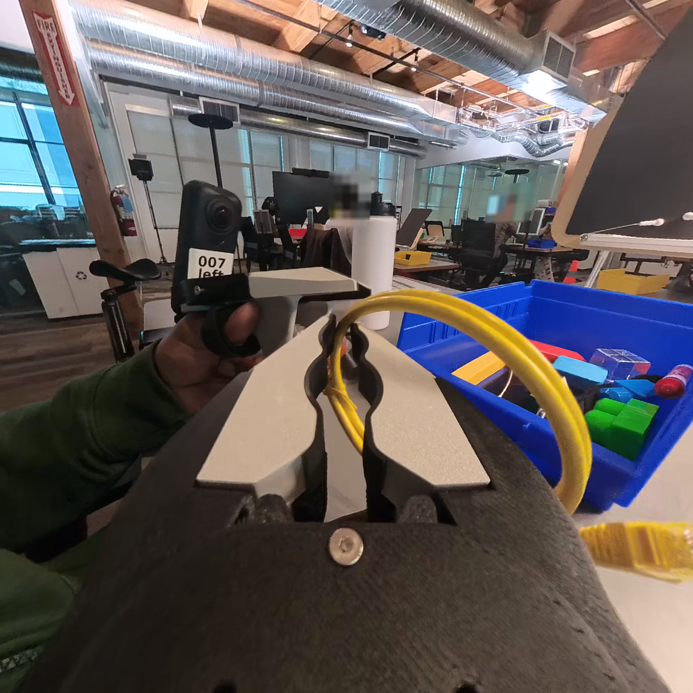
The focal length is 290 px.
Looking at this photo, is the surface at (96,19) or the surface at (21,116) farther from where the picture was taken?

the surface at (21,116)

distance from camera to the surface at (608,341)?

39 centimeters

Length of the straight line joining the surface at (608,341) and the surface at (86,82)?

546 centimeters

